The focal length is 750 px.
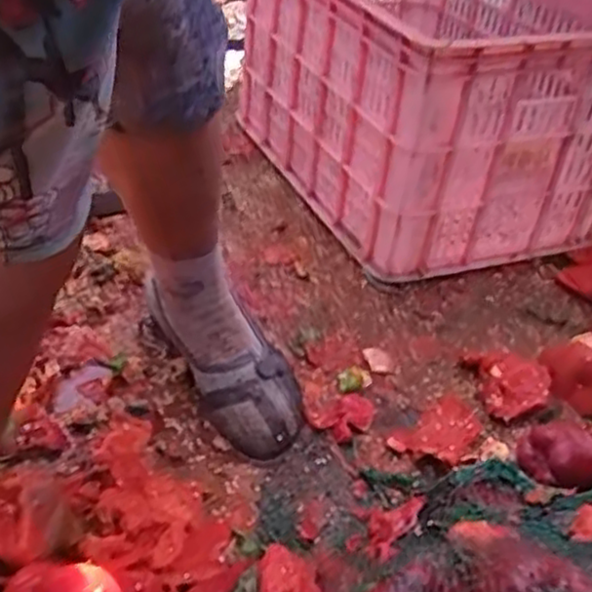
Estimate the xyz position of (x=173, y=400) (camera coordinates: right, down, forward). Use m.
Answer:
(-0.117, 0.099, 0.711)

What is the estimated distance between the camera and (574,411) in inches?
30.09

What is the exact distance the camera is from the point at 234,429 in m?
0.668

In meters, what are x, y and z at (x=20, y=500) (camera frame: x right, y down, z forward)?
(-0.181, 0.135, 0.488)

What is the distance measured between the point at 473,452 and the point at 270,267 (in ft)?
1.092

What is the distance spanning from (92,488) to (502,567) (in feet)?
1.032

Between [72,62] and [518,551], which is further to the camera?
[518,551]

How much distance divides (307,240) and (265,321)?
18.1 centimetres

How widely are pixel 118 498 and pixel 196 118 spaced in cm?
29.7

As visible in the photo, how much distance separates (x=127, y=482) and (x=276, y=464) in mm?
134

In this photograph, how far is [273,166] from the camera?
1.104 meters

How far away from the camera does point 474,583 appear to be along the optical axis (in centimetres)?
41.7

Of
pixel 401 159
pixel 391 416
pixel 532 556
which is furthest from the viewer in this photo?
pixel 401 159

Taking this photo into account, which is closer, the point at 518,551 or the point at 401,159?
the point at 518,551

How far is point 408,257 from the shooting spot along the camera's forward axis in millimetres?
870

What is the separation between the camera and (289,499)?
2.074 ft

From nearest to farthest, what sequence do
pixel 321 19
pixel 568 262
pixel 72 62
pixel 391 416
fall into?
pixel 72 62 < pixel 391 416 < pixel 321 19 < pixel 568 262

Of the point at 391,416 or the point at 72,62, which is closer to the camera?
the point at 72,62

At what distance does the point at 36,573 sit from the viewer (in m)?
0.443

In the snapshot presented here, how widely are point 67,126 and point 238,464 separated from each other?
0.445 m

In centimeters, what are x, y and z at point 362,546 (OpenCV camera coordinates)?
(5.3, 20.0, 59.8)

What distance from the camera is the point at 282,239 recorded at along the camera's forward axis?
37.20 inches

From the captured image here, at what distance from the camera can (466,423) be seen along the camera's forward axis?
71.0 centimetres
